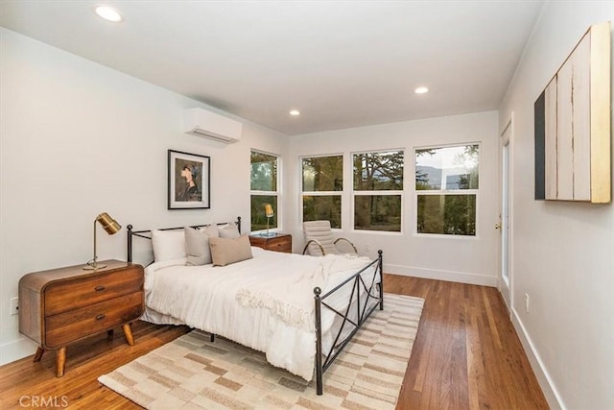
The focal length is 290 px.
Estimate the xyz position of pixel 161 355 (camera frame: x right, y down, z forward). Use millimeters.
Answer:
(-1179, 1222, 2377)

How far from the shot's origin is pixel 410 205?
4.88 m

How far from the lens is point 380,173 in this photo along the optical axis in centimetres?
521

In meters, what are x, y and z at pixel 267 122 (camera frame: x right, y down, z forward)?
(-0.67, -1.38, 4.91)

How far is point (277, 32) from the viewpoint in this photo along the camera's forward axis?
2.28 meters

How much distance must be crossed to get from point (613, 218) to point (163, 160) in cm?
372

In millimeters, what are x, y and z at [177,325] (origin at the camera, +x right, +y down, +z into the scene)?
(-1264, 1175, 2869)

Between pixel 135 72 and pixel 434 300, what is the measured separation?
432cm

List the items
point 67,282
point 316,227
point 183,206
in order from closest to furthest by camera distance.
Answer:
point 67,282, point 183,206, point 316,227

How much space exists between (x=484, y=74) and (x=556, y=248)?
2.08 m

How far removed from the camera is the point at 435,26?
221cm

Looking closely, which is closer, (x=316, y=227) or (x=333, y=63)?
(x=333, y=63)

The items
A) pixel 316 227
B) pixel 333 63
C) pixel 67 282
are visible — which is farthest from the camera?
pixel 316 227

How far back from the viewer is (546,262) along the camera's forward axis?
199 cm

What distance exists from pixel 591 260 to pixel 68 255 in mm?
3667

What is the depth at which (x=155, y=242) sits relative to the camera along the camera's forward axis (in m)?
3.10

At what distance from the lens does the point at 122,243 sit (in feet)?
9.98

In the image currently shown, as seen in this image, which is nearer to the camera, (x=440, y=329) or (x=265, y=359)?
(x=265, y=359)

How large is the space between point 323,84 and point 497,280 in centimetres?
367

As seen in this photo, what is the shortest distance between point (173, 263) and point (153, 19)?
2.18m

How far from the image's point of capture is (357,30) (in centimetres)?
225

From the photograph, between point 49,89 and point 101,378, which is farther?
point 49,89

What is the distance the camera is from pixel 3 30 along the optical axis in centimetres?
224
